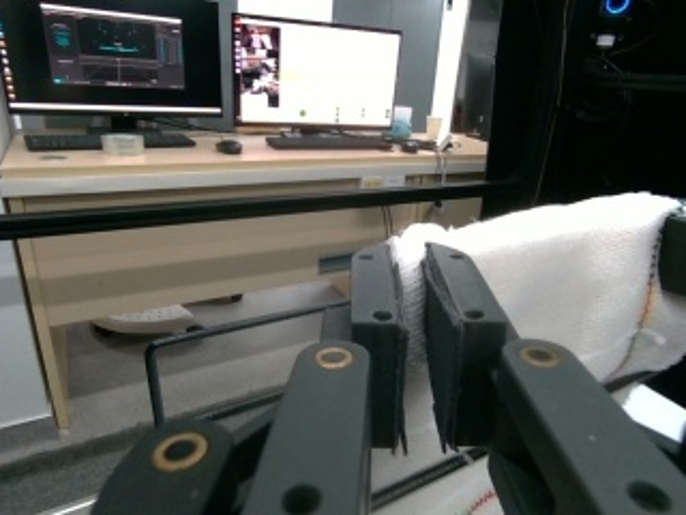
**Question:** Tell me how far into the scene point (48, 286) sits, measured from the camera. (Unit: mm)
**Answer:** 1197 millimeters.

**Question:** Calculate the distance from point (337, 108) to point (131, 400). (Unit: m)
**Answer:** 1.213 meters.

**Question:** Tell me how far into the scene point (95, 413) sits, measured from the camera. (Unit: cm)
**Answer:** 140.2 centimeters.

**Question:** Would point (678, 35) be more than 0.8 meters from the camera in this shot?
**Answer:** Yes.

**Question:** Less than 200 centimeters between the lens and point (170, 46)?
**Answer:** Yes.

